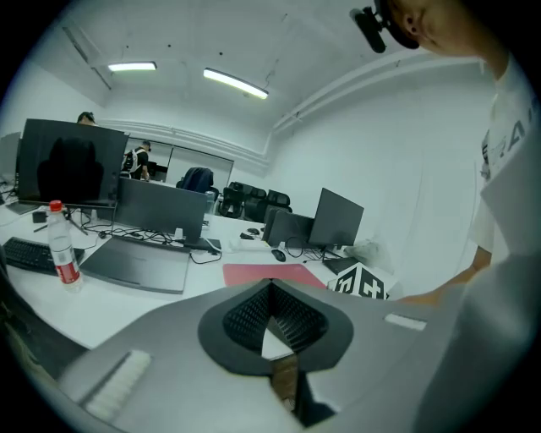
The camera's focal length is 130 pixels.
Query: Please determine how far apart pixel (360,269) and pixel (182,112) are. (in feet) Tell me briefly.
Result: About 13.3 ft apart.
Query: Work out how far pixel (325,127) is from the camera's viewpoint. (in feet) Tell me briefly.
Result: Around 6.1 ft.
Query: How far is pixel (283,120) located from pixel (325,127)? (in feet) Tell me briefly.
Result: About 3.5 ft apart.
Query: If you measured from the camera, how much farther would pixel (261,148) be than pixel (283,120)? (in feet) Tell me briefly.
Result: By about 2.4 ft.
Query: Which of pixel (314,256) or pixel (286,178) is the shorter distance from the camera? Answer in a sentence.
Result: Pixel (314,256) is nearer.
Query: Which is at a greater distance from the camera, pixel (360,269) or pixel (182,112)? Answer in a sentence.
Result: That's pixel (182,112).
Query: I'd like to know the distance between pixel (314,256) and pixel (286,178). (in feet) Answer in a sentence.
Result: I'd say 7.1 ft.
